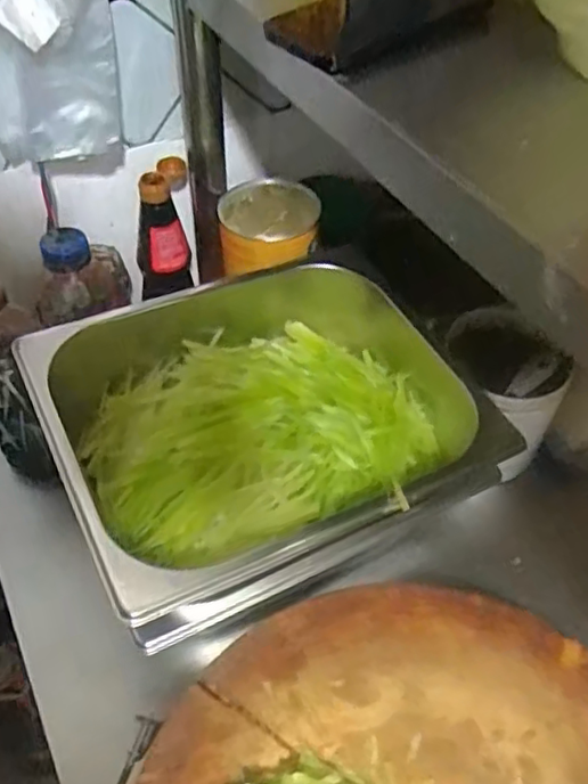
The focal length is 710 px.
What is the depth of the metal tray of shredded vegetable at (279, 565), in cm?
58.9
